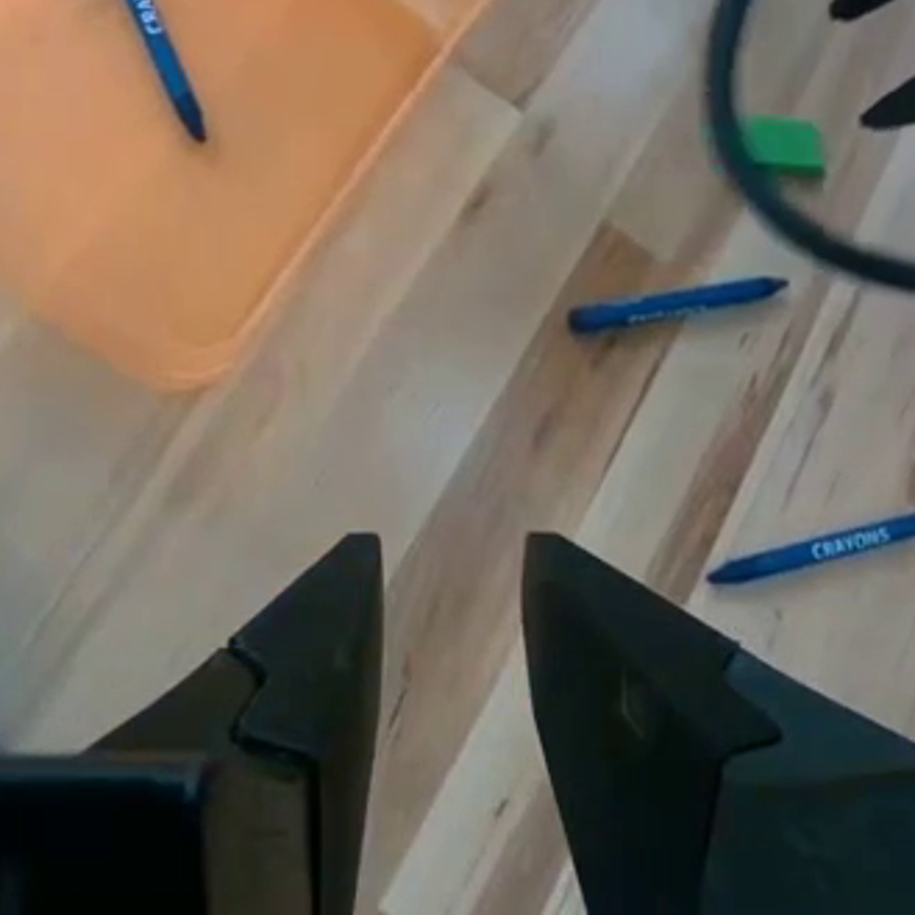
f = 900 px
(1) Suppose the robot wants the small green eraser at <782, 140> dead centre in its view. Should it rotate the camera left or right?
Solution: right
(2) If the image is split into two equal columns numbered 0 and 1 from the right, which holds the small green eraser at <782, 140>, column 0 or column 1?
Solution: column 0
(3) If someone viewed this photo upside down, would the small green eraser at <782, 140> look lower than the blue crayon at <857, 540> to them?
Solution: yes
